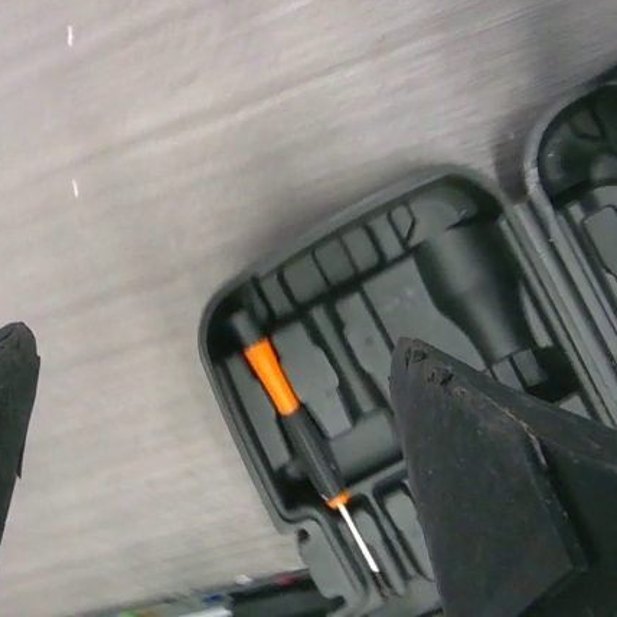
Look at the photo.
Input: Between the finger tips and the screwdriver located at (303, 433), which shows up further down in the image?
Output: the screwdriver located at (303, 433)
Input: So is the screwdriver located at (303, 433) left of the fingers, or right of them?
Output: right
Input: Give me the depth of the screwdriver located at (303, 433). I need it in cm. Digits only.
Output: 26.3
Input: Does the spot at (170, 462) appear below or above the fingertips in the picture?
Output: below
